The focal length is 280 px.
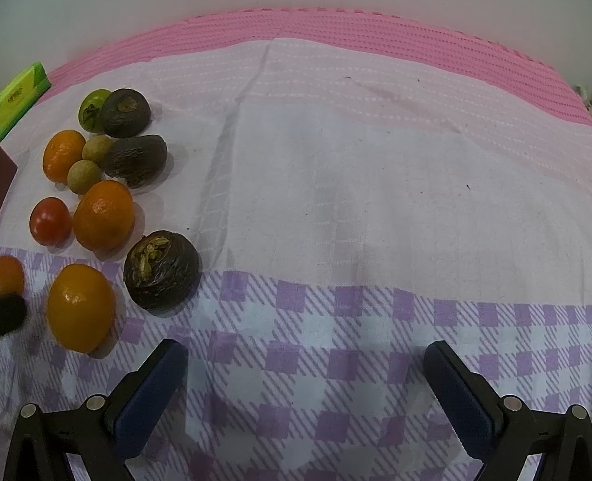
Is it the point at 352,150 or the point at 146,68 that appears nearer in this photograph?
the point at 352,150

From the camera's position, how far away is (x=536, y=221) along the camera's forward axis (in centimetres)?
13.7

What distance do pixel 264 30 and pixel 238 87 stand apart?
5.51 inches

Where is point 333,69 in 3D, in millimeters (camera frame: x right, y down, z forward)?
(30, -146, 207)

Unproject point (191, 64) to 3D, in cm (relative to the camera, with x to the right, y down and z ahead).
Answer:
(-10.4, -17.7, 22.8)

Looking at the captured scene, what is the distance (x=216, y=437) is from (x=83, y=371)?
0.079 m

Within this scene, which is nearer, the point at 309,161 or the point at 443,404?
the point at 443,404

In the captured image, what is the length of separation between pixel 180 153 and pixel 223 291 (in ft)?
0.325

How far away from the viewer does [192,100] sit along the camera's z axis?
19.2 centimetres

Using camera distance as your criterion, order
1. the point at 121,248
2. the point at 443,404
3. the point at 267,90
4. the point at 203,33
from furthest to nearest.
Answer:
the point at 203,33, the point at 267,90, the point at 121,248, the point at 443,404

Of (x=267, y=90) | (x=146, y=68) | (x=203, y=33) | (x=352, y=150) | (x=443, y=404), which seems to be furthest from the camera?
(x=203, y=33)

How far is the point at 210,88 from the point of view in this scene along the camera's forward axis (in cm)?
19.9

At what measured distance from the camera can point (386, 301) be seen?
4.59 inches

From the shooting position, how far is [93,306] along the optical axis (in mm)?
97

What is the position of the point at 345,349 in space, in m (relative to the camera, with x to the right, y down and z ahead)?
(0.020, 0.044, 0.108)

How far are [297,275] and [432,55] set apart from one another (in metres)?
0.294

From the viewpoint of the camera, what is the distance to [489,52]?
254mm

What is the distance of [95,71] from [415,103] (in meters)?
0.404

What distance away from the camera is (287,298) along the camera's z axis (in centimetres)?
11.8

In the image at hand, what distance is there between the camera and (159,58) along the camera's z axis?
0.248m

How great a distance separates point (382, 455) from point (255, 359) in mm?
67

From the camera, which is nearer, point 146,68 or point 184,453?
point 184,453

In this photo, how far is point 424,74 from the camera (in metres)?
0.214
